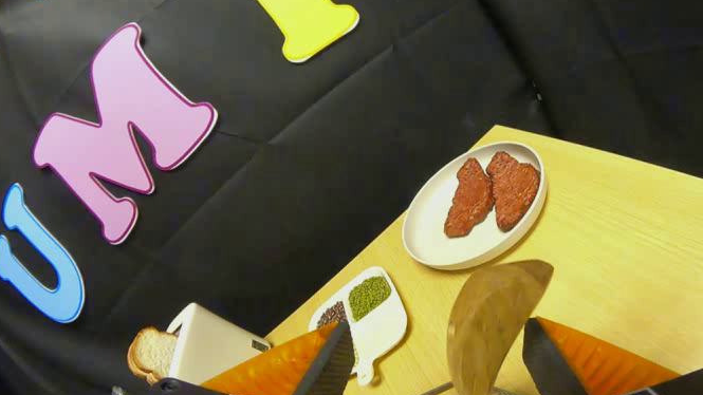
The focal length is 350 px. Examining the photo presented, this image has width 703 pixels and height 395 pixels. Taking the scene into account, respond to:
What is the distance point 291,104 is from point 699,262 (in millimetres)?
622

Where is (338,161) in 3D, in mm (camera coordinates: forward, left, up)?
(621, 24, 75)

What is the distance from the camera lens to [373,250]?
50.8 cm

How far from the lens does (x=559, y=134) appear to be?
732 mm

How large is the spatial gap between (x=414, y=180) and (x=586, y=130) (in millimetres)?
465

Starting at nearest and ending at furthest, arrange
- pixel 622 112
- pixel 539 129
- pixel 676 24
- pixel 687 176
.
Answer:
pixel 687 176 → pixel 676 24 → pixel 622 112 → pixel 539 129

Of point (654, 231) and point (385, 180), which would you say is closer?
point (654, 231)

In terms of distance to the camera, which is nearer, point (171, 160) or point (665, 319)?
point (665, 319)

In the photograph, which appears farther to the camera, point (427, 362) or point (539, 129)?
point (539, 129)

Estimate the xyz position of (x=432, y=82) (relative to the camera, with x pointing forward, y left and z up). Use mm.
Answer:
(626, -155, 262)

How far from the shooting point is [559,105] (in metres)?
0.670

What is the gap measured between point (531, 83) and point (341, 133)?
0.474m

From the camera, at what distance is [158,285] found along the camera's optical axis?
590mm

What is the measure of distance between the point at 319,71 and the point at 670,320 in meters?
0.635

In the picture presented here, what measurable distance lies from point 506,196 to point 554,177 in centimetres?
6.5

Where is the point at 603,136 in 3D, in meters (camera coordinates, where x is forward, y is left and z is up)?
(0.639, -0.602, 0.166)

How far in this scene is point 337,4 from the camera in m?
0.551

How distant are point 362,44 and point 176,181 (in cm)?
44.7

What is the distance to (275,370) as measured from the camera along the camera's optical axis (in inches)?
4.19

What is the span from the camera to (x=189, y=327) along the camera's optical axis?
1.346ft

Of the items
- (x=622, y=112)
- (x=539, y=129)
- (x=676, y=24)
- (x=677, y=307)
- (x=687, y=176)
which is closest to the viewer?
(x=677, y=307)

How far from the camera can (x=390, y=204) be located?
0.662 metres

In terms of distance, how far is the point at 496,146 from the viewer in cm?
41.4
